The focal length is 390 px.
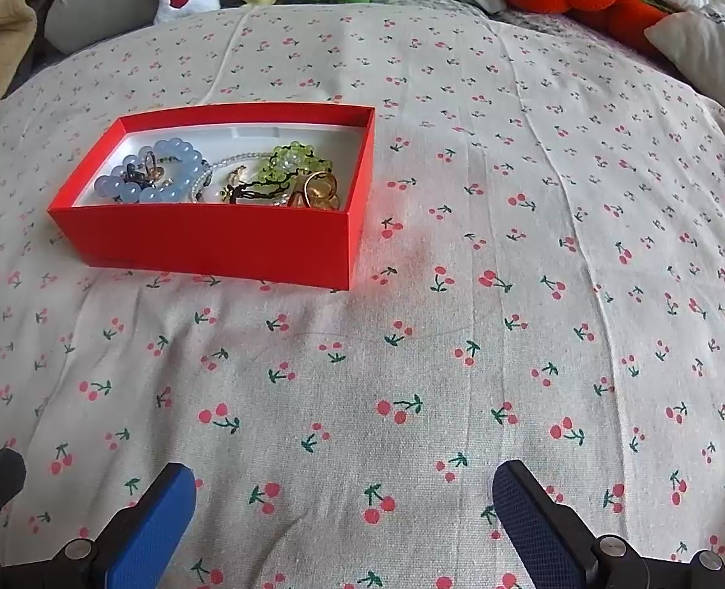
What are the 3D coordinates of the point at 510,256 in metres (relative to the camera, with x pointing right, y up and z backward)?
(0.083, 0.023, -0.212)

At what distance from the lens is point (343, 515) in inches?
5.21

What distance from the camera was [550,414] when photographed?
0.511ft

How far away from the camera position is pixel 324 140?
0.21 meters

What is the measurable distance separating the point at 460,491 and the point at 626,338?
0.13 m

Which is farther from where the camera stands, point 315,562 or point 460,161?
point 460,161

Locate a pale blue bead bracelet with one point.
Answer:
(151, 173)

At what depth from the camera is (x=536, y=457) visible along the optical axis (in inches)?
5.72

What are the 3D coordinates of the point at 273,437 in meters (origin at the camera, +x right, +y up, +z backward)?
(-0.037, -0.059, -0.154)

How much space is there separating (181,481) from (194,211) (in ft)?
0.39

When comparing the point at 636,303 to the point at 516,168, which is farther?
the point at 516,168

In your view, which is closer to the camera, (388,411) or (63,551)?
(63,551)

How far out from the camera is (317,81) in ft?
1.04

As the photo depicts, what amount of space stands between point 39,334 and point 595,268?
337 millimetres

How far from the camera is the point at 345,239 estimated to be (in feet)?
0.56

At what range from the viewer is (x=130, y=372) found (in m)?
0.17

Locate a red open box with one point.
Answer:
[214, 246]

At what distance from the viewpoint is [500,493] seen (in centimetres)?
9.7

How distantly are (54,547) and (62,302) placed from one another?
0.14 m
